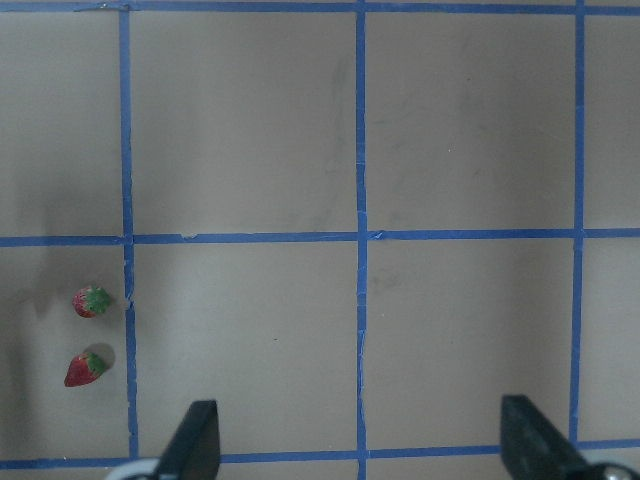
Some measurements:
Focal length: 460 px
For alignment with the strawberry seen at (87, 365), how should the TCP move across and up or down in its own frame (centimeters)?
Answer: You'd move 25.2 centimeters left and 9.9 centimeters down.
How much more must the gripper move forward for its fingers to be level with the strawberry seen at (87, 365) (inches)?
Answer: It's 11.7 inches.
